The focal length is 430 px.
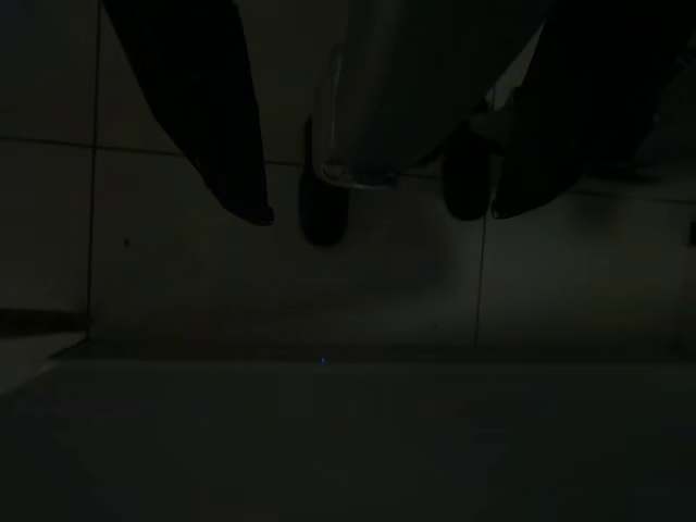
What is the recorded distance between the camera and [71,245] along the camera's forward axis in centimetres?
58.2

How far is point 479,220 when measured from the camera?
0.689m

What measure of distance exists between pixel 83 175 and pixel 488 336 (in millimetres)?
649

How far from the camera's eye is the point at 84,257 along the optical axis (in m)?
0.586

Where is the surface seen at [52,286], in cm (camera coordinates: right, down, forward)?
(-40.3, 2.5, 57.9)

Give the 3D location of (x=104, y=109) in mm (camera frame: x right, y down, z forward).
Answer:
(-333, -218, 581)

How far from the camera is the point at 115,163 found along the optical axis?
587mm

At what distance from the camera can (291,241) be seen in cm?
63.1

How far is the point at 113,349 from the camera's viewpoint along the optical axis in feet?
1.815

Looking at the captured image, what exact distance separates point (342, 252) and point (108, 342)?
13.81 inches

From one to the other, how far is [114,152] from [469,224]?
531 mm

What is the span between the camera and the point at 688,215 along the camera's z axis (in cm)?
76.4

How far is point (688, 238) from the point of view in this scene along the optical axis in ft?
2.519

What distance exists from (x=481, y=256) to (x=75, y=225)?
0.598 m

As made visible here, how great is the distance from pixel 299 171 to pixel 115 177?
0.830 feet

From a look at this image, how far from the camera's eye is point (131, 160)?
0.590 meters

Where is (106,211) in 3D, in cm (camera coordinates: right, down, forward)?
(-33.4, -7.9, 58.8)
